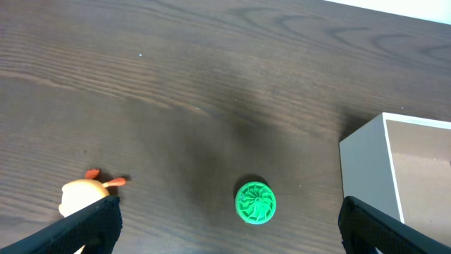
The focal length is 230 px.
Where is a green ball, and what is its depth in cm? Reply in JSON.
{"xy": [256, 197], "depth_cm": 28.8}
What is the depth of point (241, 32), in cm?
44.7
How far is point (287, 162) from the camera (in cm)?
34.2
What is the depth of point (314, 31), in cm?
46.6
